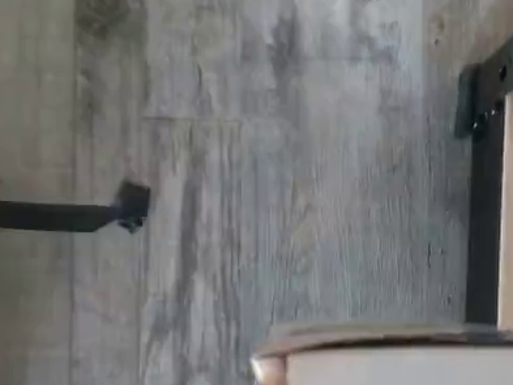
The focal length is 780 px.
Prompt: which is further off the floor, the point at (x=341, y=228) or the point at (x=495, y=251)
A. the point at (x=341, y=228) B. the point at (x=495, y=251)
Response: B. the point at (x=495, y=251)

